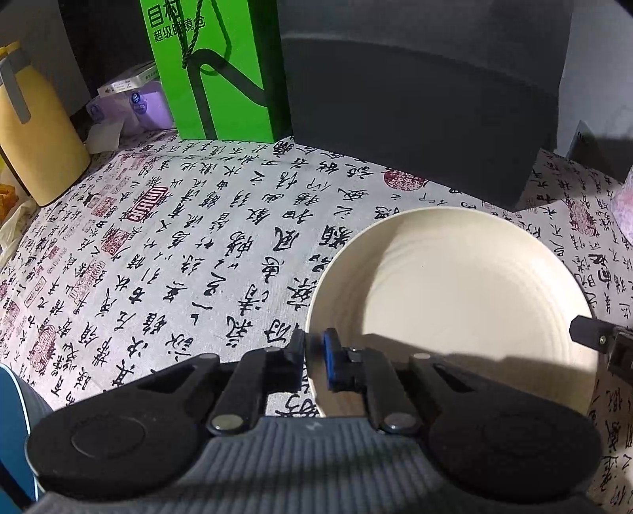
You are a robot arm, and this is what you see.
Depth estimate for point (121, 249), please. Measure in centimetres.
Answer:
26.3 cm
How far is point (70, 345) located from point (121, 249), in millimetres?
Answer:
115 mm
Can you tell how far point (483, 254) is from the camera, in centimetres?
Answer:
19.6 cm
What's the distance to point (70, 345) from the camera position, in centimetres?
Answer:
19.8 cm
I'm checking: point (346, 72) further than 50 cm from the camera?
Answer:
no
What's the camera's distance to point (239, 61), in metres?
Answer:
0.265 m
